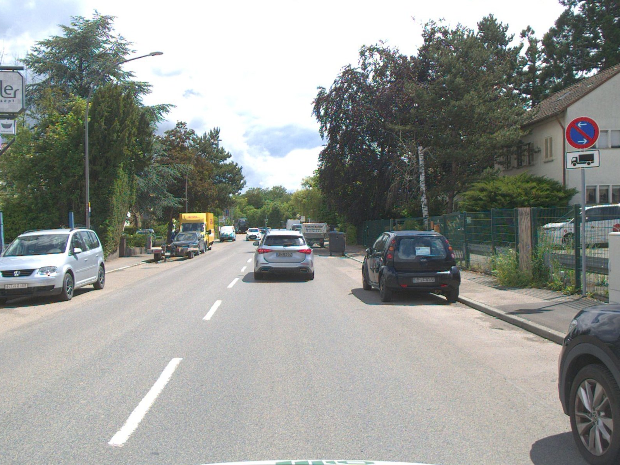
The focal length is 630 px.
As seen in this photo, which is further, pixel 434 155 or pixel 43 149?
pixel 434 155

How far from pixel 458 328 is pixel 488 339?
37.0 inches

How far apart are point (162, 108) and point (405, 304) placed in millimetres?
30044

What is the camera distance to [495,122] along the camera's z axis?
127ft

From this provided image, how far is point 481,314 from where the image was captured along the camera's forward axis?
11434 millimetres

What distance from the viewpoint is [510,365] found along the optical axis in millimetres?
7143

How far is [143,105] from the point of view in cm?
3744

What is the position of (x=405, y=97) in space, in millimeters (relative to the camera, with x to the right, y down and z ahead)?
(6215, -8352, 40832)

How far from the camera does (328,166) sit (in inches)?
1683

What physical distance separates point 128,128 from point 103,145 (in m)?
1.47

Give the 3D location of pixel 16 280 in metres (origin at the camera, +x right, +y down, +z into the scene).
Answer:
(-6.47, 1.01, 13.61)

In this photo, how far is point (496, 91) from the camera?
45.9m

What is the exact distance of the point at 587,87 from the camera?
35376mm

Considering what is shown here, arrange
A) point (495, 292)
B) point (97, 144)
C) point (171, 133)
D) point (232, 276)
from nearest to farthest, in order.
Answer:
1. point (495, 292)
2. point (232, 276)
3. point (97, 144)
4. point (171, 133)

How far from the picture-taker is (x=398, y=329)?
9.77 m

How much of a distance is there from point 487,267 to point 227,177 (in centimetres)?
5866

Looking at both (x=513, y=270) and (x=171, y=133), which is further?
(x=171, y=133)

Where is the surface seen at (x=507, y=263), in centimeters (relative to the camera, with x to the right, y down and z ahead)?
(492, 74, 1575)

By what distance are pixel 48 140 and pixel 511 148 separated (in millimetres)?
28062

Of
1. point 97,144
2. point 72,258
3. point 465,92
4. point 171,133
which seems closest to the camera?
point 72,258

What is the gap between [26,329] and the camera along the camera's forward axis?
9.91 meters

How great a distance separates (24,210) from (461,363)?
95.6 ft

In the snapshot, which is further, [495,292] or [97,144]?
[97,144]
